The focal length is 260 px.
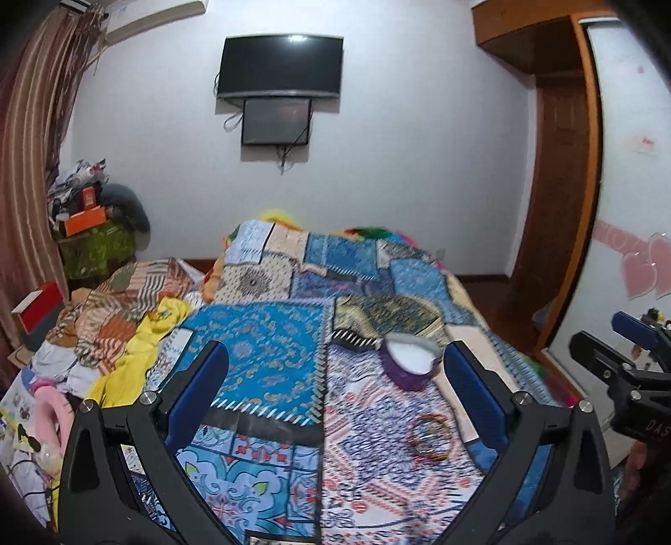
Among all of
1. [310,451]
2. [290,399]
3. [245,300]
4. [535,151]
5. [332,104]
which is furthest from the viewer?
[535,151]

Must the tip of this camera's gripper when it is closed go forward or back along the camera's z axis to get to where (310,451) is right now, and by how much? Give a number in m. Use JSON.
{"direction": "forward", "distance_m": 0.094}

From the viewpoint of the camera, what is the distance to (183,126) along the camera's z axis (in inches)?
47.42

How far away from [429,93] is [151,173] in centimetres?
191.7

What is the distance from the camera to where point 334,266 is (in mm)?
842

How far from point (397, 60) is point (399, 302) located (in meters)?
1.626

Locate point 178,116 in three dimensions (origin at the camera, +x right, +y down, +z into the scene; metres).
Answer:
(-0.983, -0.956, 1.168)

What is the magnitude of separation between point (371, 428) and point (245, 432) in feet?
0.471

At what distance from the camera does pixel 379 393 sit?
310mm

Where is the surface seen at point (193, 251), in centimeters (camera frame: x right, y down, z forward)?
(-96.0, -12.7, 154.3)

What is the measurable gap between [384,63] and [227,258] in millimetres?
1523

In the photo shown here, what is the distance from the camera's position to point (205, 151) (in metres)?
1.307

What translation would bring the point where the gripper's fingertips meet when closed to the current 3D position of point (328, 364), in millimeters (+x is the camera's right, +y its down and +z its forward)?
(-10, 99, 220)

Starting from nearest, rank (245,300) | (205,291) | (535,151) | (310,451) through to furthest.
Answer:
(310,451), (245,300), (205,291), (535,151)

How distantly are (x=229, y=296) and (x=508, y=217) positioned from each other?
2.231 m

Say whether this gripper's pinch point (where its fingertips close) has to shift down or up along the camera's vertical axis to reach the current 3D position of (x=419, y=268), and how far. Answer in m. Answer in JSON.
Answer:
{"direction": "up", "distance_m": 0.041}

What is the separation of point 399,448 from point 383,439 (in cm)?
2.2

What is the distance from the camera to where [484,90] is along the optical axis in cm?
136.6

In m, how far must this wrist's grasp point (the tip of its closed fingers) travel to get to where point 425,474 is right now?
0.202

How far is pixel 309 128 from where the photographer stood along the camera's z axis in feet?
4.344

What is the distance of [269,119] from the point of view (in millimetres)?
1244

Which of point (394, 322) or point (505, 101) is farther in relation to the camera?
point (505, 101)

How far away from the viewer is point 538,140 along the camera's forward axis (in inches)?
57.54

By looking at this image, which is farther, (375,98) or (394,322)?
(375,98)

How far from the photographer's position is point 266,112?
4.016ft

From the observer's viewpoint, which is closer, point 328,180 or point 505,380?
point 505,380

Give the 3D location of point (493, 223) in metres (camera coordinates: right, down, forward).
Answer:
(1.330, -0.397, 1.857)
